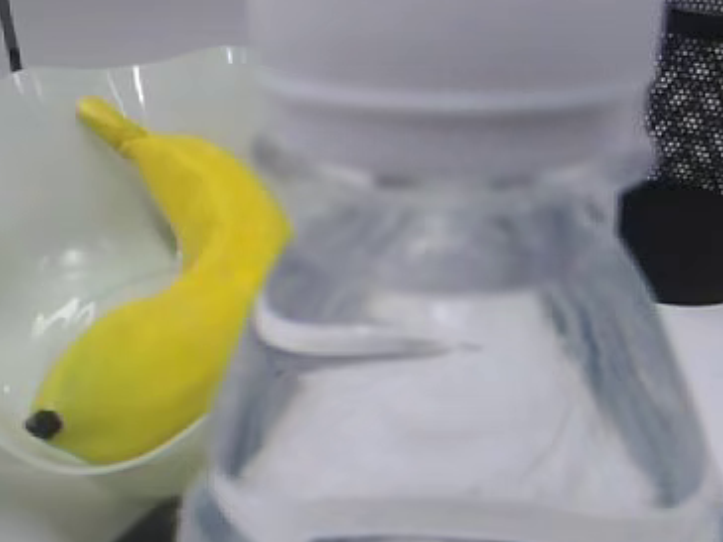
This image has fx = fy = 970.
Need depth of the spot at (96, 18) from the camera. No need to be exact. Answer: 44 centimeters
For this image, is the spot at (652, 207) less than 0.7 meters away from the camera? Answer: yep
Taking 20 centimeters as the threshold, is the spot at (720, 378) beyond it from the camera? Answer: yep
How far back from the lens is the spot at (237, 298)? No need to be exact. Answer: 27 centimeters
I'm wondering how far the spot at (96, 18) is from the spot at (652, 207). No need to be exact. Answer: 26 centimeters
